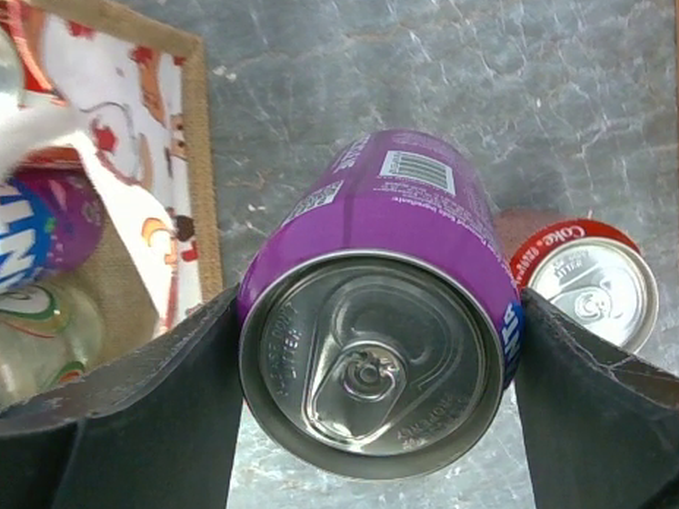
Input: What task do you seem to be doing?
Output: Picking up and moving drink cans
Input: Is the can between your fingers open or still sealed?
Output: It is still sealed, with its pull tab flat against the lid.
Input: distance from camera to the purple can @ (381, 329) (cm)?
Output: 11.4 centimeters
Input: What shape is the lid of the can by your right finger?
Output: The lid is round.
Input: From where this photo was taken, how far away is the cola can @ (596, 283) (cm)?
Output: 21.6 centimeters
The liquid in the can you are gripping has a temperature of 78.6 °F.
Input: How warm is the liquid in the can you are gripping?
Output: The liquid is at 78.6 °F.
